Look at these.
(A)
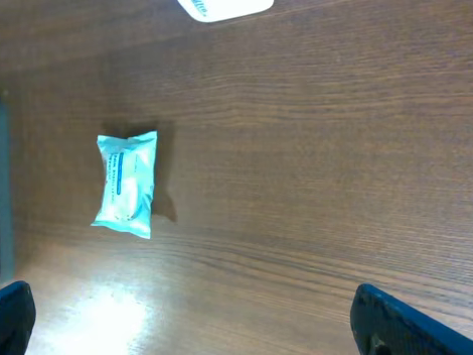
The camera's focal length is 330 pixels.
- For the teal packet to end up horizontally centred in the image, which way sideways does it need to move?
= right
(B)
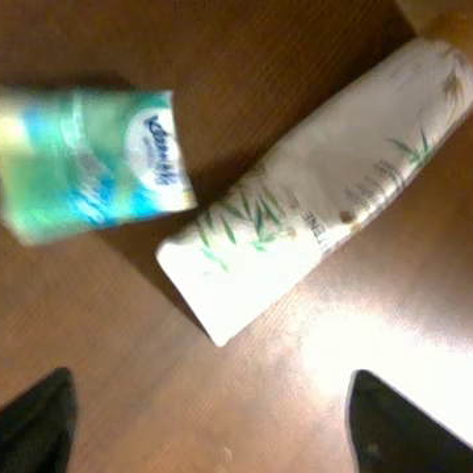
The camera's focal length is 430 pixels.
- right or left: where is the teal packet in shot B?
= left
